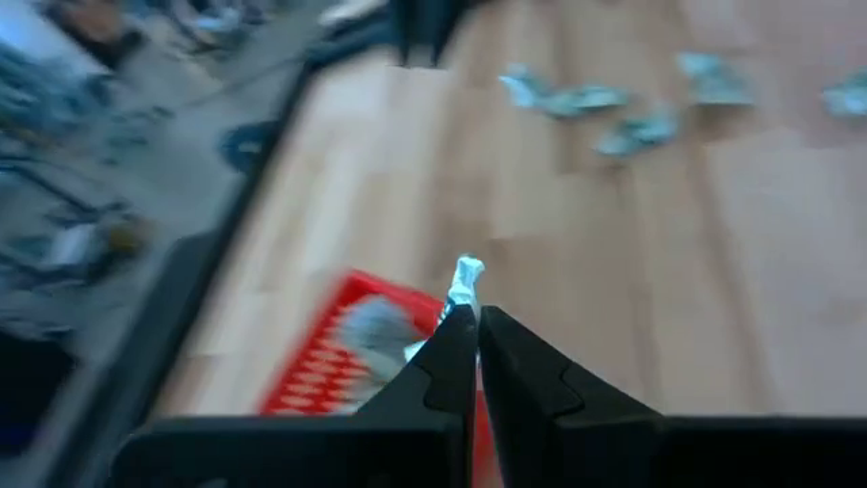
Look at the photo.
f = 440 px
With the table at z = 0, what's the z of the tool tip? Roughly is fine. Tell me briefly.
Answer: The fingertips are 13 cm off the table.
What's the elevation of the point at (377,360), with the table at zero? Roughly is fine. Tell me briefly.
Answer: Measured up from the table, the point at (377,360) is at 4 cm.
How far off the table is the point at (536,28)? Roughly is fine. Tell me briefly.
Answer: Measured up from the table, the point at (536,28) is at 0 cm.
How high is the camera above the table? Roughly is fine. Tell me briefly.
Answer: The lens's height over the table is 22 cm.
